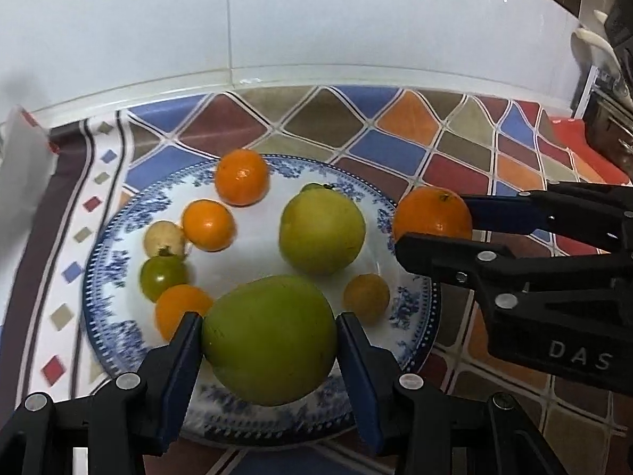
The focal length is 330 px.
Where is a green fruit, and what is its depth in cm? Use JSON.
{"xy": [269, 341], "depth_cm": 9.1}
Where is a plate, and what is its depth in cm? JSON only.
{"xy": [424, 321], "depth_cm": 16.0}
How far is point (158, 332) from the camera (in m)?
0.16
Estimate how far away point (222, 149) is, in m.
0.30
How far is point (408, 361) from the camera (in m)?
0.14
